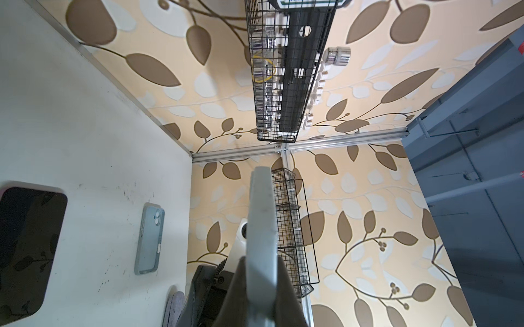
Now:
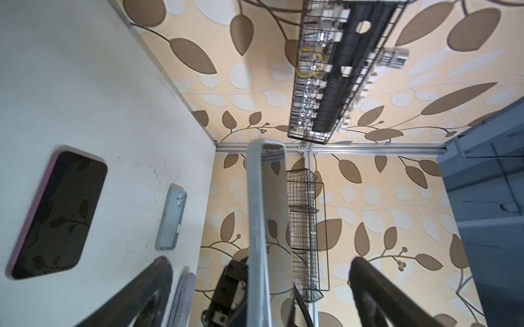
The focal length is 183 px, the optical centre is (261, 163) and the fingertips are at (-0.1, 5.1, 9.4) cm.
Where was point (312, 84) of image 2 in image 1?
[269, 88]
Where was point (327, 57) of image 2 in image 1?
[278, 61]
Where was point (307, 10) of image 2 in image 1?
[251, 20]
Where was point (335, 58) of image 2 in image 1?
[286, 62]
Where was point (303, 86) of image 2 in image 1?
[262, 90]
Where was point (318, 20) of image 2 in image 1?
[262, 28]
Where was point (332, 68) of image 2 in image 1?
[285, 71]
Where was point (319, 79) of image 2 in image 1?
[275, 82]
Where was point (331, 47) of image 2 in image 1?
[281, 52]
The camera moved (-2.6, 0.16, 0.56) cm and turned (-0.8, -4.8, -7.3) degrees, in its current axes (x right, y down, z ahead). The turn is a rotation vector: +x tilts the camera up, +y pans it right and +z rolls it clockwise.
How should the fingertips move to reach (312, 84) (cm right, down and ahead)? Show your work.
In image 1: (269, 88)
Lens distortion: small
Without the rotation = (269, 88) rotated by (0.8, 4.8, 7.3) degrees = (294, 87)
Disparity in x = 294 - 312 = -18 px
Pixels from centre = 294 - 261 = 33 px
Depth = (focal length * move right - pixels from centre * move ahead) / disparity = (183 * (-2.6) - 33 * 0.56) / (-18) = (-475.8 - 18.48) / (-18) = -494.28 / (-18) = 27.5 cm
Right of the camera: about 7.6 cm
Down from the camera: about -11.1 cm
From the fingertips = (right, down, depth) - fingertips = (7.6, -11.1, 27.5) - (-0.1, 5.1, 9.4) = (7.7, -16.2, 18.1) cm
Between the fingers? no
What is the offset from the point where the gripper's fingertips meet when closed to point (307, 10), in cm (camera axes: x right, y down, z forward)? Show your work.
In image 1: (251, 20)
Lens distortion: small, but non-square pixels can throw off triangulation
Depth: about 20.3 cm
Right of the camera: about 5.2 cm
Down from the camera: about -16.0 cm
From the fingertips = (right, down, depth) - fingertips = (5.2, -16.0, 20.3) - (-0.1, 5.1, 9.4) = (5.3, -21.1, 10.9) cm
Between the fingers? no
